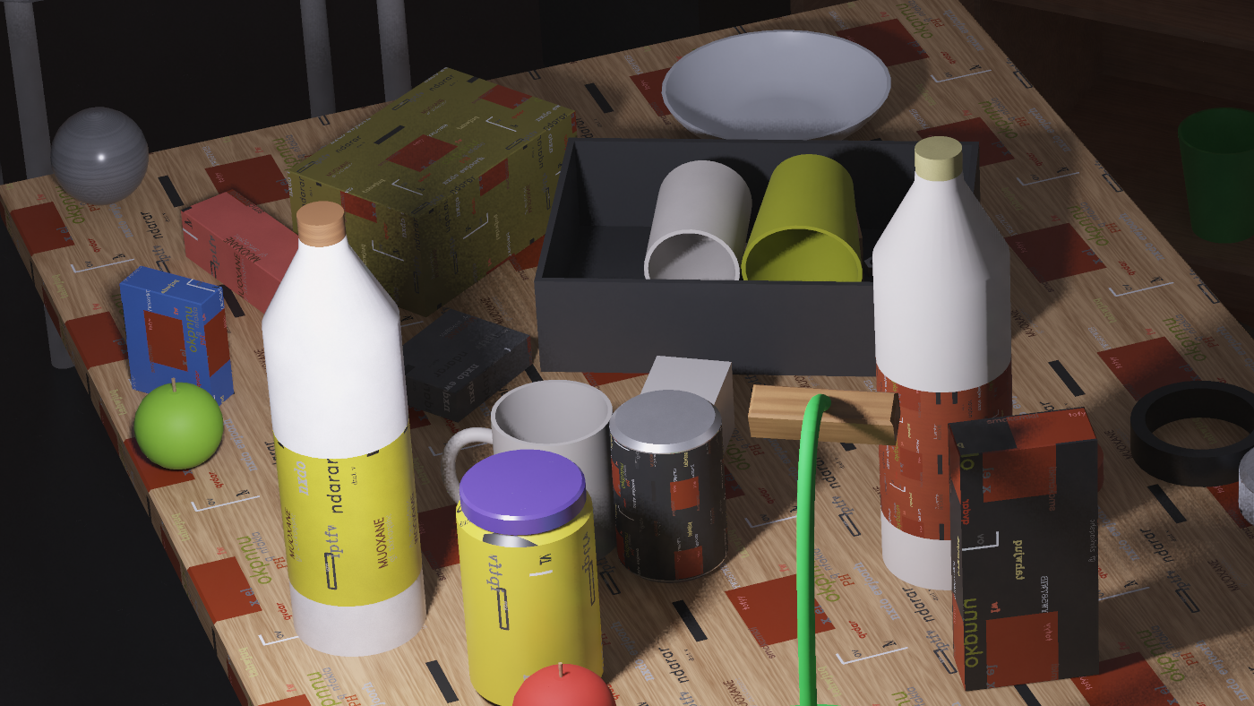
Input: is the jar at (527, 570) closer than 5 ft to the camera
Return a boolean.
Output: False
Input: What distance is there between the bowl at (777, 87) and the can at (669, 486)? (in feet) Just the number.
Output: 2.2
Input: Depth to the can at (669, 486), please. (in feet) Just the number.
Output: 11.2
Input: Point (1215, 604) is how far from the camera? (in feet) Just the number.
Output: 11.2
Input: Kindly provide the distance between the bottle at (343, 447) and the jar at (527, 570). (in feet) Just the number.
Output: 0.5
Input: the depth at the bowl at (777, 87)? (in feet) Just the number.
Output: 13.2
Input: how far away is point (993, 519) from point (1057, 385)
(in feet) Just the number.
Output: 1.3
